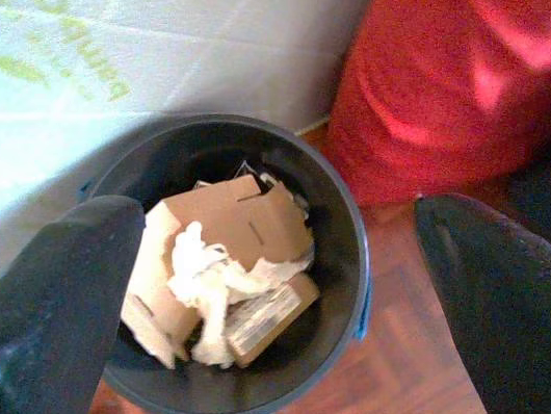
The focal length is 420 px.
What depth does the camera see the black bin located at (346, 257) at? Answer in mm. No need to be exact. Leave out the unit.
456

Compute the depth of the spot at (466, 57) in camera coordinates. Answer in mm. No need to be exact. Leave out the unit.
329

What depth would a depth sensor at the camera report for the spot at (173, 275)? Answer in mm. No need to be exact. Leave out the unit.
530

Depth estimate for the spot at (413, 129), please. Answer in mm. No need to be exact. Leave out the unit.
452

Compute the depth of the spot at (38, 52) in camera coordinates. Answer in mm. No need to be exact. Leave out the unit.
274

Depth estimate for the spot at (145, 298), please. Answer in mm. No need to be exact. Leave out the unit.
501

